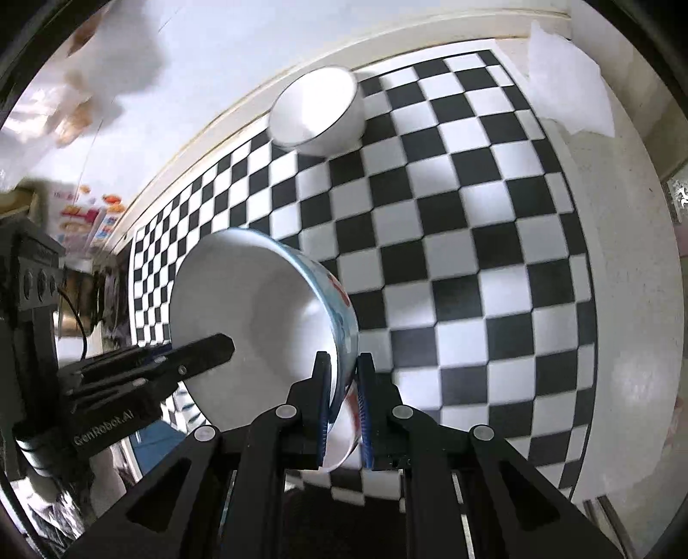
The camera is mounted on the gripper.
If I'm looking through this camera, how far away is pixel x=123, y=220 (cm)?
58.5 cm

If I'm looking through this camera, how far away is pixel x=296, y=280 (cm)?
16.4 cm

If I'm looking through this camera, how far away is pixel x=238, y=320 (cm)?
17.1 cm

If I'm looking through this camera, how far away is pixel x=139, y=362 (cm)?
14.2 cm

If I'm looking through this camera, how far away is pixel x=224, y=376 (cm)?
16.5 cm

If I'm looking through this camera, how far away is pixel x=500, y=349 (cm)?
19.1 cm

